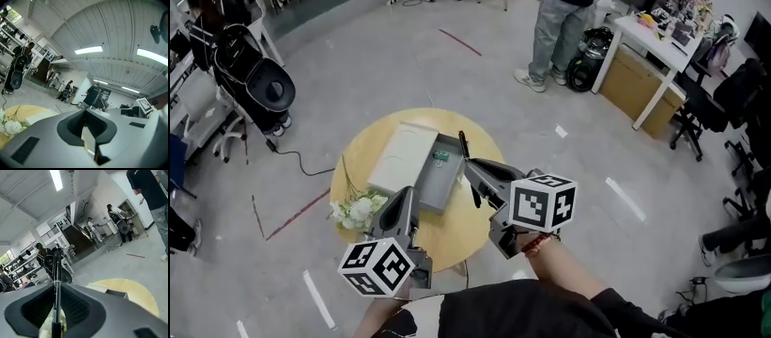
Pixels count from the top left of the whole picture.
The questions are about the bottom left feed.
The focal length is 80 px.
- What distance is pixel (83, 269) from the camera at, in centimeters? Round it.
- 322 centimeters
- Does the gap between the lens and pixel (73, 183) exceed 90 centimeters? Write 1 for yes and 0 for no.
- 1
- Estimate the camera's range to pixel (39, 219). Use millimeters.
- 2772 millimeters
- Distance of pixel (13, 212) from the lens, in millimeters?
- 1461 millimeters
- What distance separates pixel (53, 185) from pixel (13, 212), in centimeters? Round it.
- 153 centimeters
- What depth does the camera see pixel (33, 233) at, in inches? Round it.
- 111 inches
